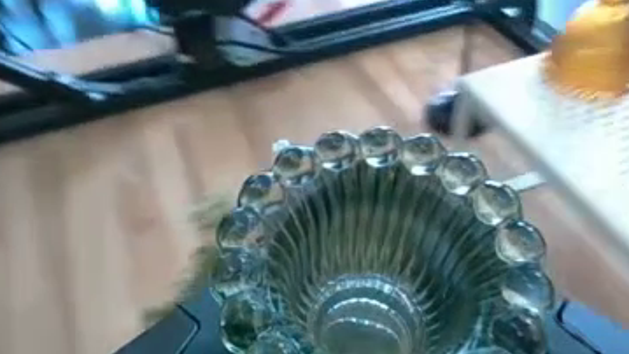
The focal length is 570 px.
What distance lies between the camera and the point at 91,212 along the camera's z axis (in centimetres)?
53.9

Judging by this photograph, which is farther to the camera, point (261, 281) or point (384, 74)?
point (384, 74)

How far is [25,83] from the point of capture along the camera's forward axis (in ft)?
1.955

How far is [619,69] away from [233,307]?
0.393 metres

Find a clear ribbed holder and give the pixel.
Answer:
(370, 298)

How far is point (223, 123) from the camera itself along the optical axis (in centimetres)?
62.7

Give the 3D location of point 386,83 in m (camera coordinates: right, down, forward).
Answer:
(0.084, -0.109, 0.666)

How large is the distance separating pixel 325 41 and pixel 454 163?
0.658 meters

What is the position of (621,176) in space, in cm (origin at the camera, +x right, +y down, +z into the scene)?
(18.3, -0.1, 34.0)

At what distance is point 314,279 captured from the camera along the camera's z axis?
82 mm

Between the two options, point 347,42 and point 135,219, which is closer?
point 135,219

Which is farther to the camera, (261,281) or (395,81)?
(395,81)

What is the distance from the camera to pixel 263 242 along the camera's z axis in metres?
0.077

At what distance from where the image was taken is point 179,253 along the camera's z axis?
0.496 metres

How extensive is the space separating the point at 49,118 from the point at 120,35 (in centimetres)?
18.8

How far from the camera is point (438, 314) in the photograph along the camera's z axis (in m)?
0.078

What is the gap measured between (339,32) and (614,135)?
426mm

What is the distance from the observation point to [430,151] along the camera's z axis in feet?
0.259
